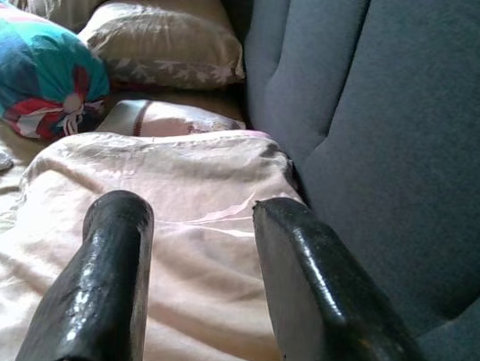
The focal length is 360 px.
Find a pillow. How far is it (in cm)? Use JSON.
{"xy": [147, 118], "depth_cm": 70.0}
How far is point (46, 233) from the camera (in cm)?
37.7
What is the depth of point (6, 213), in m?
0.572
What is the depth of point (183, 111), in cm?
72.9
